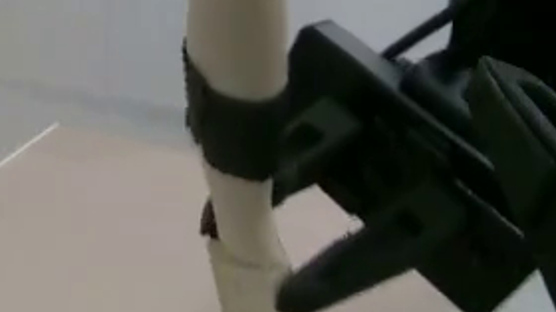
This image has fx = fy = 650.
### Guess how far the point at (336,142) is from the lens.
25.3 centimeters

### Let me check the distance from the point at (336,142) to the point at (543,205).
14.2 centimeters

### What's the depth to the point at (390,157)?
25.4 centimeters

### I'm trying to tell which is farther from the camera, the point at (543,205) or the point at (390,163).
the point at (390,163)

